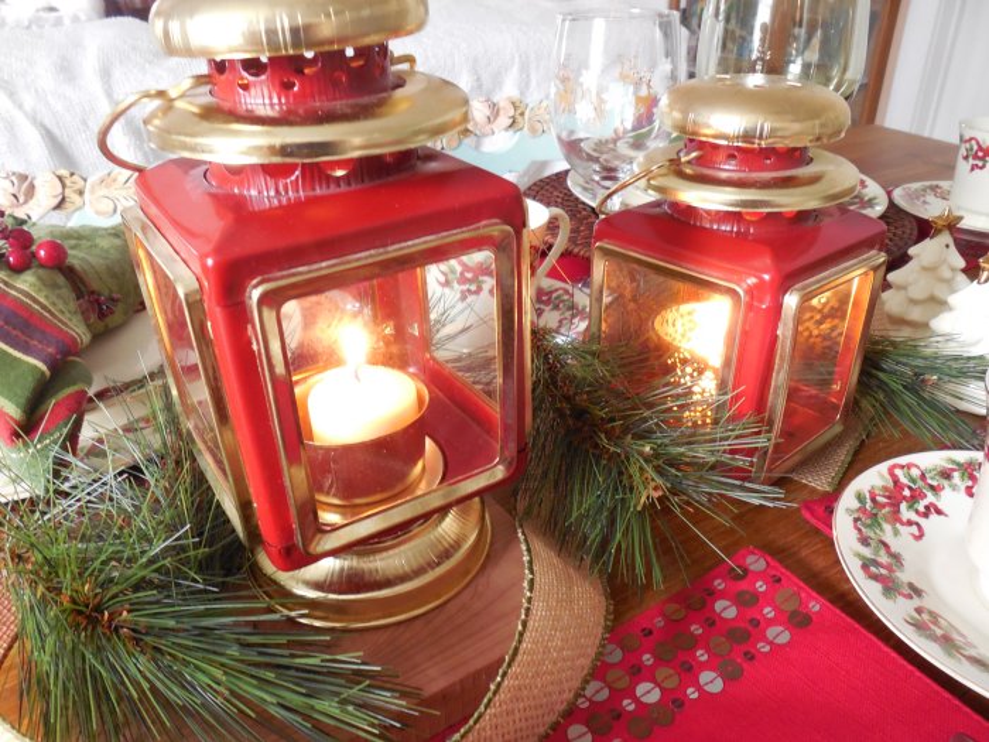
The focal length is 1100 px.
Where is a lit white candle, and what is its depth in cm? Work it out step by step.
Pixel: (359, 397)
Endpoints: (311, 426), (401, 372)
Span in the image = √((401 - 311)² + (426 - 372)²) = 105 px
Real span ≈ 3.7 cm
Distance = focal length × real span / span in the image = 1100 × 3.7 / 105 = 38.8 cm
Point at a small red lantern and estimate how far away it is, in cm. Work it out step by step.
Pixel: (746, 259)
Endpoints: (732, 78), (766, 477)
Span in the image = √((766 - 732)² + (477 - 78)²) = 400 px
Real span ≈ 15.9 cm
Distance = focal length × real span / span in the image = 1100 × 15.9 / 400 = 43.7 cm
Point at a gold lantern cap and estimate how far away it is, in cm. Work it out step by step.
Pixel: (308, 140)
Endpoints: (150, 137), (466, 115)
Span in the image = √((466 - 150)² + (137 - 115)²) = 317 px
Real span ≈ 9.7 cm
Distance = focal length × real span / span in the image = 1100 × 9.7 / 317 = 33.7 cm
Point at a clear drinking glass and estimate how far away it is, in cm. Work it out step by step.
Pixel: (611, 91)
Endpoints: (587, 201), (630, 9)
Span in the image = √((630 - 587)² + (201 - 9)²) = 197 px
Real span ≈ 12.3 cm
Distance = focal length × real span / span in the image = 1100 × 12.3 / 197 = 68.7 cm
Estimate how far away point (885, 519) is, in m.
0.433
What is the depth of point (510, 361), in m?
0.386
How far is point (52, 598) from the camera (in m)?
0.352
